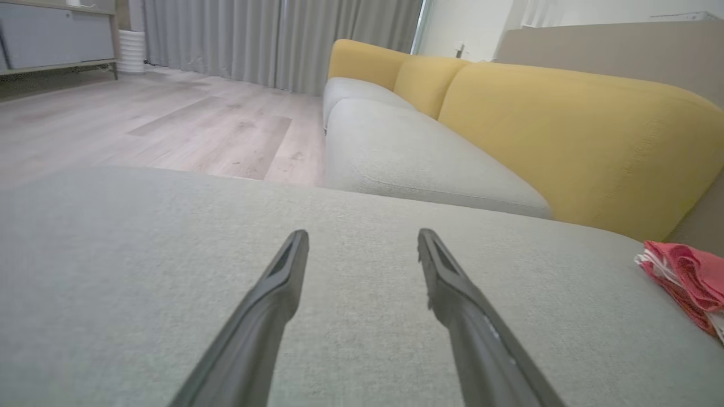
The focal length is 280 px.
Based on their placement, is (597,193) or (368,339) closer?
(368,339)

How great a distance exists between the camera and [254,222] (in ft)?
0.97

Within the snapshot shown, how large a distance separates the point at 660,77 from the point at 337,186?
3.407ft

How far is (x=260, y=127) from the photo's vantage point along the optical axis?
183.0 cm

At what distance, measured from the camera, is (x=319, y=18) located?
302.1 cm

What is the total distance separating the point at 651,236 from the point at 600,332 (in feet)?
2.24

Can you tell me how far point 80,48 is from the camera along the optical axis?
5.678 ft

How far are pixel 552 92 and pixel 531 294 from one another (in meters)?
0.82

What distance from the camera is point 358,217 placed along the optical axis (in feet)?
1.14

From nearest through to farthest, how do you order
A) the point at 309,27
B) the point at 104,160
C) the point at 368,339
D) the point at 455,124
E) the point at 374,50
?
1. the point at 368,339
2. the point at 104,160
3. the point at 455,124
4. the point at 374,50
5. the point at 309,27

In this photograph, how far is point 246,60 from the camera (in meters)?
3.15

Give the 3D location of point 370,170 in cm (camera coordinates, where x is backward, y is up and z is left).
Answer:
(-62.7, 10.3, -1.9)

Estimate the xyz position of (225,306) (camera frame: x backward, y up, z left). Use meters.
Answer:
(-0.200, -0.066, 0.099)

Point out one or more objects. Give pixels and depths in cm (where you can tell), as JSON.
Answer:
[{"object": "garment", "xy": [686, 277]}, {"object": "yellow cushioned backrest", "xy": [566, 142], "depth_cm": 74.2}]

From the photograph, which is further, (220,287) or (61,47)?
(61,47)

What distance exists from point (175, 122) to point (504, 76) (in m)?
1.72

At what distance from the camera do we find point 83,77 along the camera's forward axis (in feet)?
6.72

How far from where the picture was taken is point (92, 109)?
150.0 centimetres
